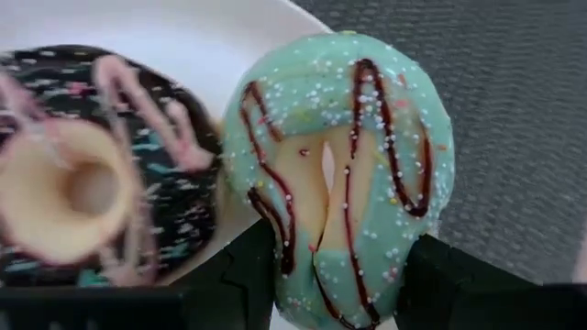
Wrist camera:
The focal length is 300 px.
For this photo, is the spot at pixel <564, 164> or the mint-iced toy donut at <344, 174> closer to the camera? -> Measured from the camera, the closer of the spot at pixel <564, 164> and the mint-iced toy donut at <344, 174> is the mint-iced toy donut at <344, 174>.
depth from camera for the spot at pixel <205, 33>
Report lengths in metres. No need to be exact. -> Along the camera's viewing axis, the spot at pixel <205, 33> is 0.13 metres out.
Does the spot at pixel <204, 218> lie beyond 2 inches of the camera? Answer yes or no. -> yes
